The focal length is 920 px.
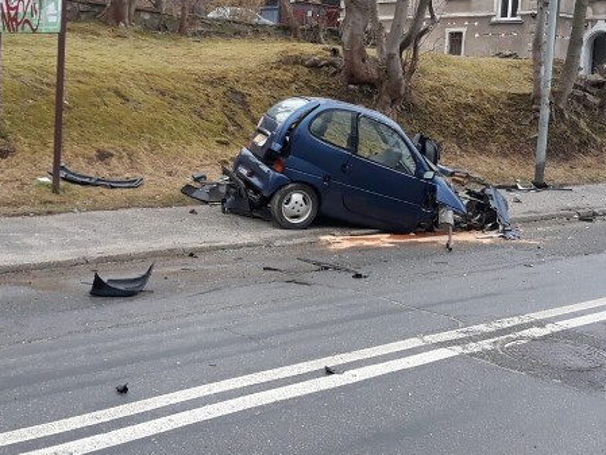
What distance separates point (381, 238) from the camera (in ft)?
39.3

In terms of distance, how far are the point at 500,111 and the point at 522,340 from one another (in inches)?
634

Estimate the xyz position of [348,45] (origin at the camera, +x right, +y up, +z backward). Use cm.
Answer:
(102, 407, -2033)

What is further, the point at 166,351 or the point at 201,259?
the point at 201,259

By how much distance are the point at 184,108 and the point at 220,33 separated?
11.7 metres

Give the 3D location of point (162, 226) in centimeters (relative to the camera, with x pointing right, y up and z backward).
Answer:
(-175, 2, -1145)

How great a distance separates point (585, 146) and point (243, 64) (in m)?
8.73

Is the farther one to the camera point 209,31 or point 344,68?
point 209,31

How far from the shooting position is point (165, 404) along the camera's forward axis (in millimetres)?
5429

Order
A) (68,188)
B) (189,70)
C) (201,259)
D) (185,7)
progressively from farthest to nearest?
(185,7), (189,70), (68,188), (201,259)

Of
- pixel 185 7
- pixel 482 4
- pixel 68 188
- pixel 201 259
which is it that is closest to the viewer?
pixel 201 259

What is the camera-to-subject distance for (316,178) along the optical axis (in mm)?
11673

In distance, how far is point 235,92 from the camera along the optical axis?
19292 mm

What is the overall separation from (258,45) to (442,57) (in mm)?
6408

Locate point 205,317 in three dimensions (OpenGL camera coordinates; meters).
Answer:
(-0.79, -0.74, -7.51)

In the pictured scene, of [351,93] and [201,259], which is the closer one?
[201,259]

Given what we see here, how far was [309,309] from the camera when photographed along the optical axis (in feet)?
26.0

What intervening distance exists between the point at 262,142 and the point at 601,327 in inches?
210

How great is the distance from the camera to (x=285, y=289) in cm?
871

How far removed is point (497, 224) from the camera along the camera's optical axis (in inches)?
522

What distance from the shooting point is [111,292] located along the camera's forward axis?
8.08 meters

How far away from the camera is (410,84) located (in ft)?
72.6

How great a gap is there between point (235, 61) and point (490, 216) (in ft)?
34.8
